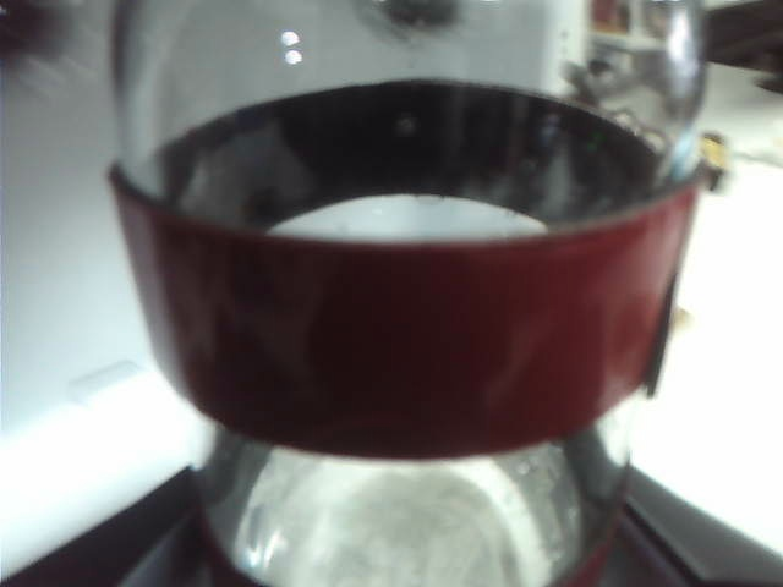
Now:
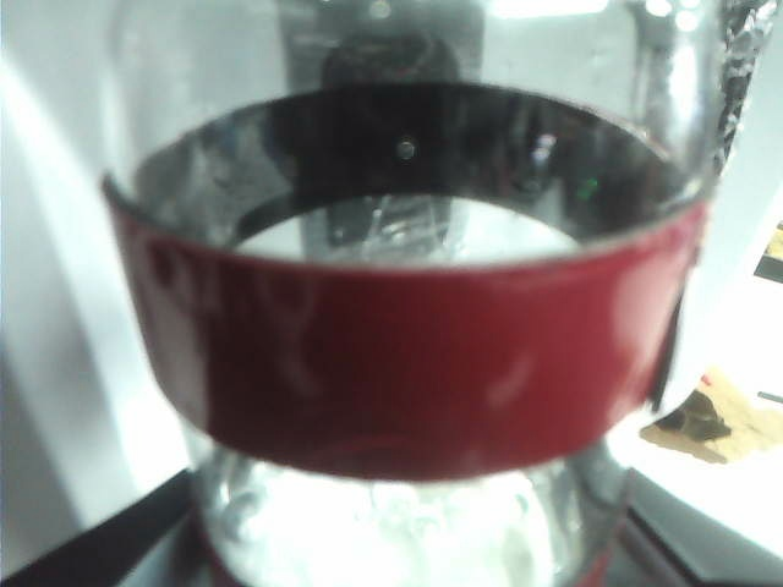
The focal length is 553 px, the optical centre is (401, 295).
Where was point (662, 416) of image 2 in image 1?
hidden
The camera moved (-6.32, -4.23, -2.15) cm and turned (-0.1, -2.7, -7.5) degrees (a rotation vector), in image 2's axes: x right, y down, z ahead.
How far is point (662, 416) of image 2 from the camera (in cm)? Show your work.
Same point in image 1: hidden, so can't triangulate
Depth ~ 28.9 cm
